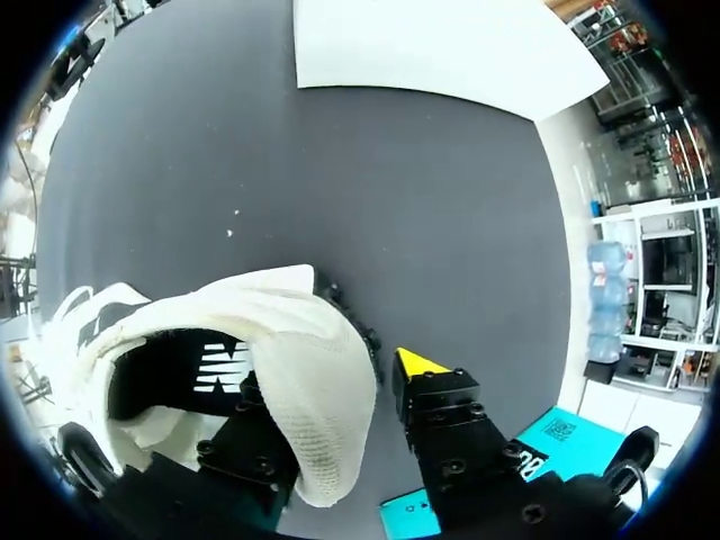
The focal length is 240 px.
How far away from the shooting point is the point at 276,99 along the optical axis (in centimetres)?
14.7

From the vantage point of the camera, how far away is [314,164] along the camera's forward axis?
0.154 m

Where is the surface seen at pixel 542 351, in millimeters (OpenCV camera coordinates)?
(215, 102, 206)

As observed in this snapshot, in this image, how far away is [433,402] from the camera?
7.8 cm

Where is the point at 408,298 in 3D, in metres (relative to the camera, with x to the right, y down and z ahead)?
(0.035, 0.024, 0.167)

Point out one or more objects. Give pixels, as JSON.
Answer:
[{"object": "heel wall", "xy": [325, 371]}]

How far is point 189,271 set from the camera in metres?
0.132

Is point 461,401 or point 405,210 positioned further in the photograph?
point 405,210

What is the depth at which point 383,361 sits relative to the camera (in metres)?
0.161

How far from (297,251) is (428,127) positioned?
15.0 cm

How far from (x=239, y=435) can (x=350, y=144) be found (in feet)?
0.597

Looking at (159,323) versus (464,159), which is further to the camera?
(464,159)

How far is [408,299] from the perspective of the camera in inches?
6.56

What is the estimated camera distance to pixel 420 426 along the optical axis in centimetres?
6.9

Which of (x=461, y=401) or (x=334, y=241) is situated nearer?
(x=461, y=401)

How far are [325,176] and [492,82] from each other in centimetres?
18.5

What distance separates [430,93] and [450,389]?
0.236m

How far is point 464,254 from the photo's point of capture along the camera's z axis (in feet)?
0.586
